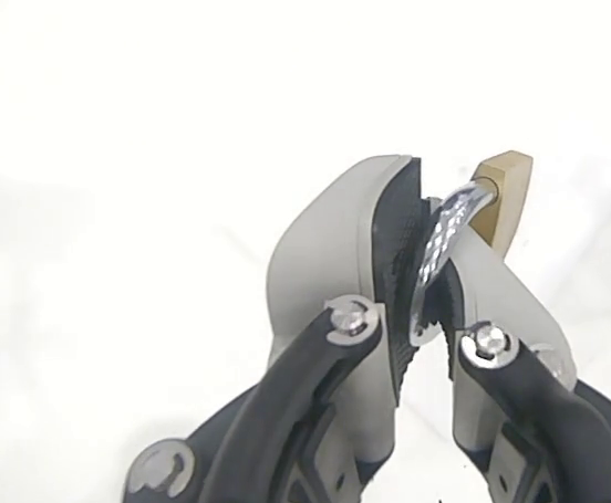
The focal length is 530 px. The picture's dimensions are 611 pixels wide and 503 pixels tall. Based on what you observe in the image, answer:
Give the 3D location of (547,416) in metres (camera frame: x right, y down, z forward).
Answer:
(0.037, 0.026, 0.078)

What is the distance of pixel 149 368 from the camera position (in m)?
0.309

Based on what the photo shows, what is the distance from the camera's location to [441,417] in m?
0.332

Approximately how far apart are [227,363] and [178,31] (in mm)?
221

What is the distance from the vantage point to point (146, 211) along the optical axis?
33.2cm

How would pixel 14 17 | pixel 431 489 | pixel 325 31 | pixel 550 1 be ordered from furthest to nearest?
pixel 550 1 > pixel 325 31 > pixel 14 17 > pixel 431 489

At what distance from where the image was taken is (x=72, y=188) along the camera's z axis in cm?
32.7

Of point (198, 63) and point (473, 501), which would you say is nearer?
point (473, 501)

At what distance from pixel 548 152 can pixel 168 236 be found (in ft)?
0.980

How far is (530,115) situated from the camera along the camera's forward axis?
1.369 ft

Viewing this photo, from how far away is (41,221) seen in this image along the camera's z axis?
1.046ft

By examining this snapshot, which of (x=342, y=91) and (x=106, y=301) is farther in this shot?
(x=342, y=91)

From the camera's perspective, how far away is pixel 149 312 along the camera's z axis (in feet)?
1.038

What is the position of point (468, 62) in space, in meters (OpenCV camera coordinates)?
(0.134, -0.160, 0.421)

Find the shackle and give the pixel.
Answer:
(452, 221)

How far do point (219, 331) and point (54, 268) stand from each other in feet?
0.299

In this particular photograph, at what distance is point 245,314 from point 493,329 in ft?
0.808

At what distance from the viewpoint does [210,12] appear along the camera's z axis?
38.2 cm
